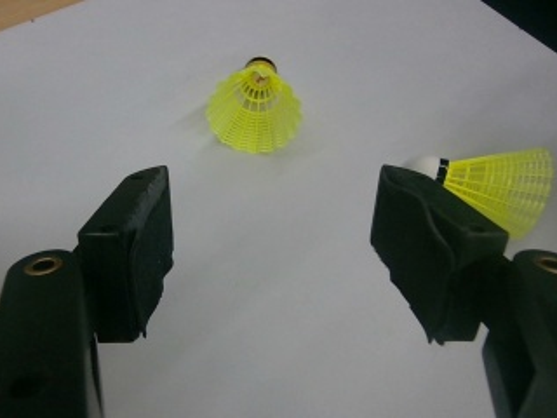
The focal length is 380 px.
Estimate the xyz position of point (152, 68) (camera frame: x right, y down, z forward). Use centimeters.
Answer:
(-10.3, -11.5, 30.1)

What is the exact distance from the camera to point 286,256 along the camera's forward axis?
0.255 metres

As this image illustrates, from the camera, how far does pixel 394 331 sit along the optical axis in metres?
0.248

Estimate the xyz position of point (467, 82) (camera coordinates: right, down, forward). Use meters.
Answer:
(0.175, -0.118, 0.367)

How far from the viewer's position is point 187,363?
0.700 ft

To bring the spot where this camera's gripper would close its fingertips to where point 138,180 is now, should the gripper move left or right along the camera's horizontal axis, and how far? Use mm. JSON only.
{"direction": "left", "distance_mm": 32}

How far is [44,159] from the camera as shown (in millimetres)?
248

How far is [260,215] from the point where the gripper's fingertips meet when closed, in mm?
157

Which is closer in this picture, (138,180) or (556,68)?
(138,180)

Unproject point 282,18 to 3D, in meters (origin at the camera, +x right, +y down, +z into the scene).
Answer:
(0.003, -0.179, 0.356)

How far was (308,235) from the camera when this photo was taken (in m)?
0.265

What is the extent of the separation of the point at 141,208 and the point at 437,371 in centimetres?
23.0

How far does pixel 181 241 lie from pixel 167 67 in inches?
6.03

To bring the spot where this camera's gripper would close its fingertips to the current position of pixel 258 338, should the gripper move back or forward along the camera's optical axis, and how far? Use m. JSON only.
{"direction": "forward", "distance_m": 0.120}

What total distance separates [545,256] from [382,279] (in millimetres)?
189

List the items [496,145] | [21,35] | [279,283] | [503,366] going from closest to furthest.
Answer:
1. [503,366]
2. [279,283]
3. [21,35]
4. [496,145]

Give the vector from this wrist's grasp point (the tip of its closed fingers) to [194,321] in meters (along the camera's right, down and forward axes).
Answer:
(-0.047, 0.072, 0.116)

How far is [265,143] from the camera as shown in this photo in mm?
281

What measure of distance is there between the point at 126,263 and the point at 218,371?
0.165 metres

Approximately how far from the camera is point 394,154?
0.312m

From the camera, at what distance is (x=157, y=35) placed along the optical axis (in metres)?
0.317

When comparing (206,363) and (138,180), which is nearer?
(138,180)

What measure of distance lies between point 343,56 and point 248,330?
0.841 ft

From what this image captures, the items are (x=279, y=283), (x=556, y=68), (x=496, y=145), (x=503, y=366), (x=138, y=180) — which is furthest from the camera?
(x=556, y=68)

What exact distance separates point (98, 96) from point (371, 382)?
27.6cm

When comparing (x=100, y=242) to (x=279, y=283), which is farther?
(x=279, y=283)

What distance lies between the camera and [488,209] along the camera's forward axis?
0.269 m
